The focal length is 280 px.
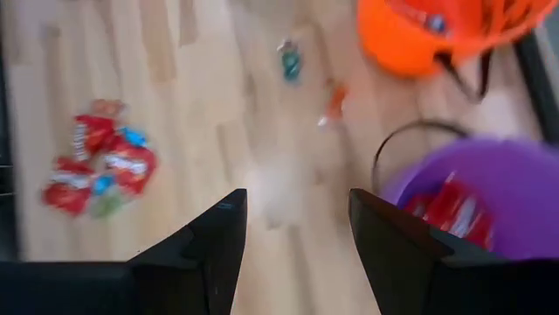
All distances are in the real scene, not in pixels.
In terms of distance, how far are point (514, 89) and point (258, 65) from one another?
33.5 centimetres

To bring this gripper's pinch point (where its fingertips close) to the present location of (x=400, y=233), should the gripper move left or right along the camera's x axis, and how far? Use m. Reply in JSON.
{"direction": "right", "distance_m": 0.021}

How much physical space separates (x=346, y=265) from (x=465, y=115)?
0.808ft

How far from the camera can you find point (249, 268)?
1.231ft

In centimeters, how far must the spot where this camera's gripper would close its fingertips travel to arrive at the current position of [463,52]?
24.6

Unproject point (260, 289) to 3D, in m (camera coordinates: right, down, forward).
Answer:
(-0.023, 0.175, 0.371)

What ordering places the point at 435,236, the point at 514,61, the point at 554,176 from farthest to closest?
the point at 514,61, the point at 554,176, the point at 435,236

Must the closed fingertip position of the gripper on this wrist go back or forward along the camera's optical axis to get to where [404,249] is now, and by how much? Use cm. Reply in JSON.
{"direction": "back", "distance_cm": 3.8}

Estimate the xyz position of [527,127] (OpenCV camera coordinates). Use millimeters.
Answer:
(312, -35, 352)

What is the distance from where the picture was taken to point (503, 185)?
0.950ft

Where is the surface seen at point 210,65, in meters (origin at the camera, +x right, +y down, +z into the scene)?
(-0.097, -0.130, 0.410)

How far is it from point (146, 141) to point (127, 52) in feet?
0.467

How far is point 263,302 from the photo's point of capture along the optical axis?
0.369 metres

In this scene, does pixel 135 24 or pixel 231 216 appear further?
pixel 135 24

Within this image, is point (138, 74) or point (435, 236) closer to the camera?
point (435, 236)

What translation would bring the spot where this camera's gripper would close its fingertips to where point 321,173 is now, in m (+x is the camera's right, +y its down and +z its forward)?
(0.047, 0.006, 0.268)

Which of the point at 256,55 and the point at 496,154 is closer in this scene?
the point at 496,154

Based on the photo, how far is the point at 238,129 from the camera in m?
0.396

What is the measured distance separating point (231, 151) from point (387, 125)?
0.694ft

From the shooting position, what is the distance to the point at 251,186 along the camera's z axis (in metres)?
0.386

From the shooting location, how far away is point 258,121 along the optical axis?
0.394 m

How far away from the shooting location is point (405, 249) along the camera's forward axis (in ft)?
0.233

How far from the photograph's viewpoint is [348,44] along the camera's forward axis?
0.390m

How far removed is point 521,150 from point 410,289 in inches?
9.47

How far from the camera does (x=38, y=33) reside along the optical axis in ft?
1.470

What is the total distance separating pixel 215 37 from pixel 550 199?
0.428 meters

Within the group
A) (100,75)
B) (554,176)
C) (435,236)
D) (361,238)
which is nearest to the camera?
(435,236)
